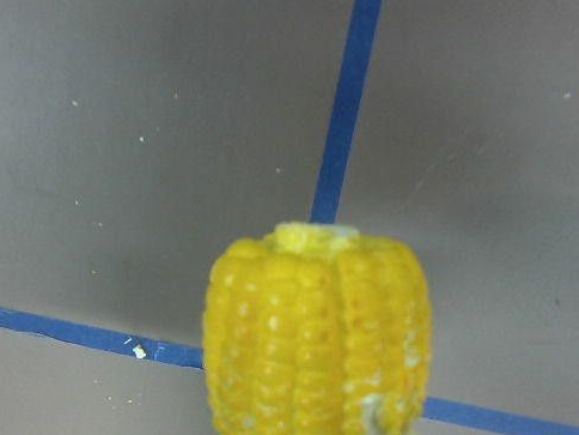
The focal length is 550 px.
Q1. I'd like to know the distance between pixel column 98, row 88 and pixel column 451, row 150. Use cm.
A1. 14.1 centimeters.

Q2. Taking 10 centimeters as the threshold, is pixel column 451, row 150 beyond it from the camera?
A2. Yes.

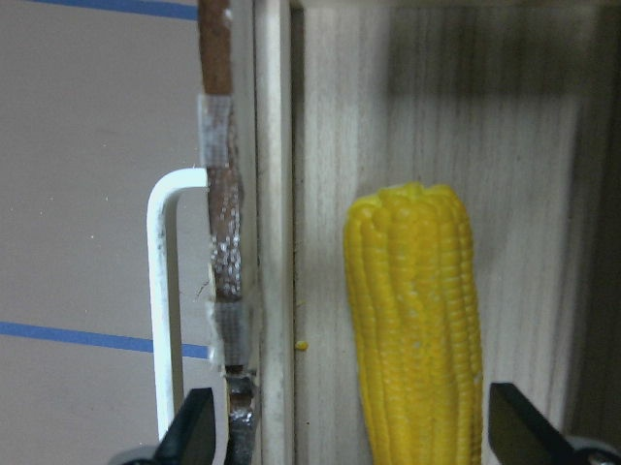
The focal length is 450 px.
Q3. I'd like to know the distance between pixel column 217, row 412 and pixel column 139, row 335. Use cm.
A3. 8.2 centimeters.

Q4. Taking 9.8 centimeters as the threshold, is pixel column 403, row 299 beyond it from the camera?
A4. Yes.

